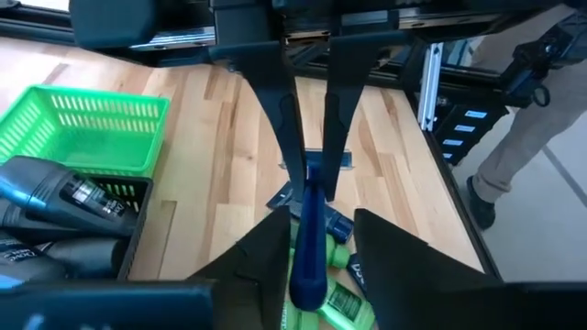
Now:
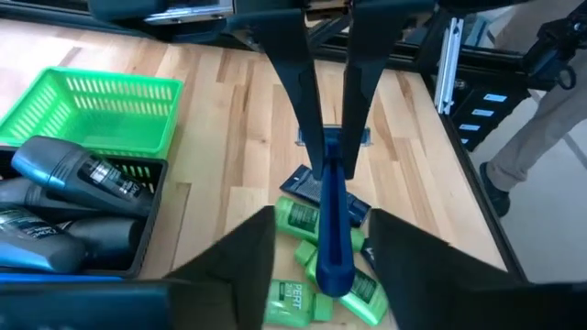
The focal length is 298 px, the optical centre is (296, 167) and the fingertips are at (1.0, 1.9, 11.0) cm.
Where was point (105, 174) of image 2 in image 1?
[89, 194]
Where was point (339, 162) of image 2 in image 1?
[320, 184]
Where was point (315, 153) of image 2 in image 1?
[294, 177]
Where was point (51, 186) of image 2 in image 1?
[31, 207]
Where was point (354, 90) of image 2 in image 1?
[333, 116]
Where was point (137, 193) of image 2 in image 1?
[121, 213]
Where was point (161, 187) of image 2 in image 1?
[146, 205]
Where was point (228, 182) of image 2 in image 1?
[215, 200]
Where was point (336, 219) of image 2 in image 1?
[314, 235]
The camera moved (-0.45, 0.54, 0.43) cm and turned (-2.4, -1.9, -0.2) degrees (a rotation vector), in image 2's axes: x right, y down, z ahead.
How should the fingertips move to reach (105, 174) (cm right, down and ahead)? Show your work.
Same point in image 1: (89, 194)
Lens distortion: small
Corrected for the turn = (89, 194) rotated by (2.4, 1.9, 0.2) degrees = (104, 180)
Shift in y = 180 - 174 = 6 px, too small to triangulate
Depth by eye ≈ 25.6 cm
Right of the camera = (x - centre x) * depth / focal length = (105 - 296) * 25.6 / 298 = -16.4 cm
Down from the camera = (y - centre y) * depth / focal length = (174 - 167) * 25.6 / 298 = 0.6 cm
Offset = (right, down, depth) - fingertips = (-16.4, 0.6, 25.6) - (1.0, 1.9, 11.0) = (-17.4, -1.3, 14.6) cm
Would closing now pinch that exact spot? no
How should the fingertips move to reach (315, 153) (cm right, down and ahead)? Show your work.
Same point in image 1: (294, 177)
Lens distortion: small
Corrected for the turn = (294, 177) rotated by (2.4, 1.9, 0.2) degrees = (304, 165)
Shift in y = 165 - 153 = 12 px
Pixels from centre = 165 - 167 = -2 px
Depth = (focal length * move down - pixels from centre * move ahead) / shift = (298 * 0.54 - (-2) * 0.43) / 12 = (160.92 - (-0.86)) / 12 = 161.78 / 12 = 13.5 cm
Right of the camera = (x - centre x) * depth / focal length = (315 - 296) * 13.5 / 298 = 0.9 cm
Down from the camera = (y - centre y) * depth / focal length = (153 - 167) * 13.5 / 298 = -0.6 cm
Offset = (right, down, depth) - fingertips = (0.9, -0.6, 13.5) - (1.0, 1.9, 11.0) = (-0.1, -2.5, 2.5) cm
Would closing now pinch that exact spot? no
